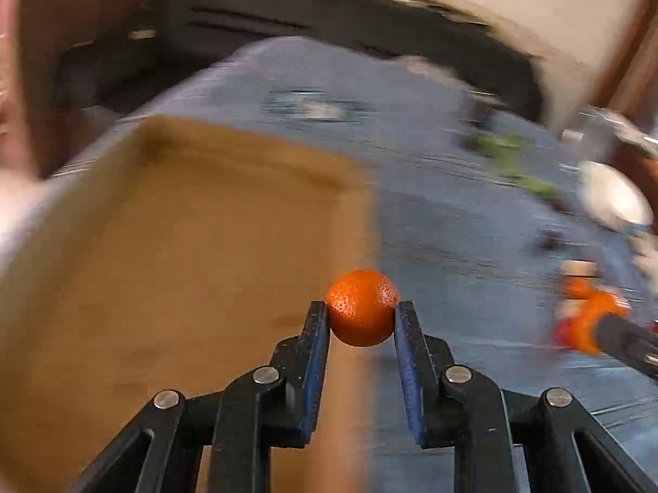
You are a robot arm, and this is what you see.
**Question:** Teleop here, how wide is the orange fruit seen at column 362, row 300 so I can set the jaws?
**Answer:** 2.3 centimeters

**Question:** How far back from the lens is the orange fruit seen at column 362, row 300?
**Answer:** 11.5 centimeters

